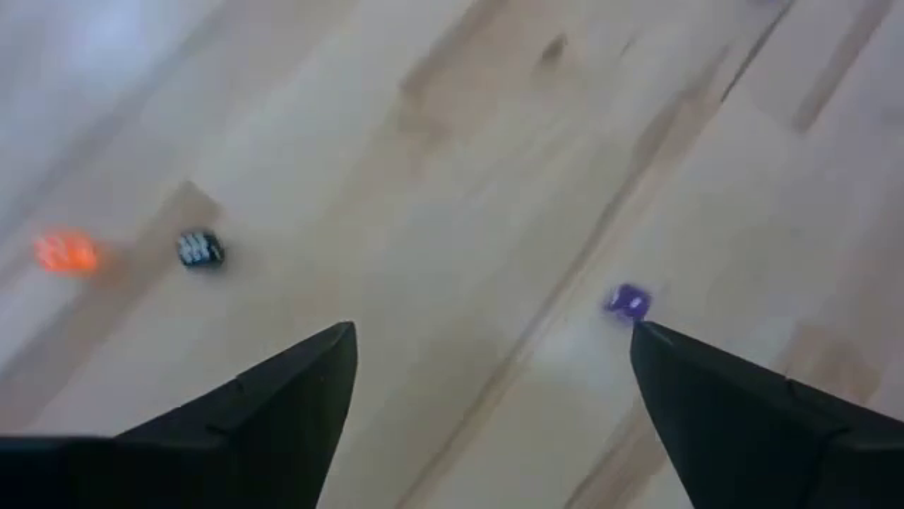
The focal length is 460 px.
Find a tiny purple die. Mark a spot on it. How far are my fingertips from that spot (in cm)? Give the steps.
Where the fingertips would meet: at (498, 338), depth ~ 11.0 cm
Tiny purple die: at (629, 303), depth ~ 20.8 cm
Forward = object depth - fingertip depth = 20.8 - 11.0 = 9.8 cm
Right of the fingertips ~ 6.9 cm
Down from the fingertips ~ 0.1 cm
Total distance = sqrt(forward**2 + right**2 + down**2) = sqrt(9.8**2 + 6.9**2 + 0.1**2) = 12.0 cm
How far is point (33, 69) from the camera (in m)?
0.213
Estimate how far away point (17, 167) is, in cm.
20.4
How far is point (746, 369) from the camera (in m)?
0.079
